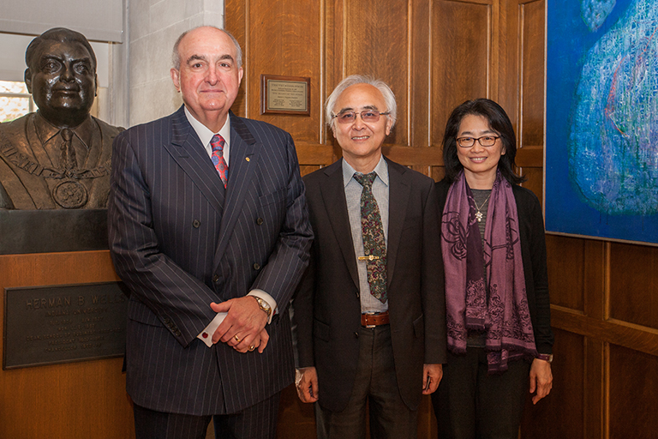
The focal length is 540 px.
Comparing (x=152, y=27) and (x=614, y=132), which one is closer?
(x=614, y=132)

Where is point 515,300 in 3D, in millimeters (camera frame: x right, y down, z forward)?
(783, 340, 2252)

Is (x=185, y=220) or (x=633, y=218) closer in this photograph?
(x=185, y=220)

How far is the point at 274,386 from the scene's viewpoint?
179cm

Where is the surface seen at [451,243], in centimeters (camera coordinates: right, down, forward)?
(52, 10, 226)

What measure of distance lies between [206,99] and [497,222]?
1.27m

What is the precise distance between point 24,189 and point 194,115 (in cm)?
78

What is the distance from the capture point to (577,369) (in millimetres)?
2885

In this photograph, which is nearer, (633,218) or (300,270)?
(300,270)

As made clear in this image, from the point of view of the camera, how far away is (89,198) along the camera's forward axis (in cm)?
214

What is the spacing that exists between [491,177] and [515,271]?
42 cm

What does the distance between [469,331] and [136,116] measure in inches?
89.4

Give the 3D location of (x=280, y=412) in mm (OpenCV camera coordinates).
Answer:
(-255, 1018, 2824)

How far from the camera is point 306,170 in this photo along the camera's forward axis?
285 cm

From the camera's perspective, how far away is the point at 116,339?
83.6 inches

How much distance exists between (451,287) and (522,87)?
1.57m

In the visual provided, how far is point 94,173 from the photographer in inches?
85.8

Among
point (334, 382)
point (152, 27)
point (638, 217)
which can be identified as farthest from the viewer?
point (152, 27)

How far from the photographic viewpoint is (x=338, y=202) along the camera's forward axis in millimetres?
2037

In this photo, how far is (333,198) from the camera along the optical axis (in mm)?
2049

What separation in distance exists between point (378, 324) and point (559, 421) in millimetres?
1632

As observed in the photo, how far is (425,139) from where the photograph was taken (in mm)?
3121

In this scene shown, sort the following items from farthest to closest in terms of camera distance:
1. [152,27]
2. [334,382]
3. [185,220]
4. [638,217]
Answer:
[152,27], [638,217], [334,382], [185,220]
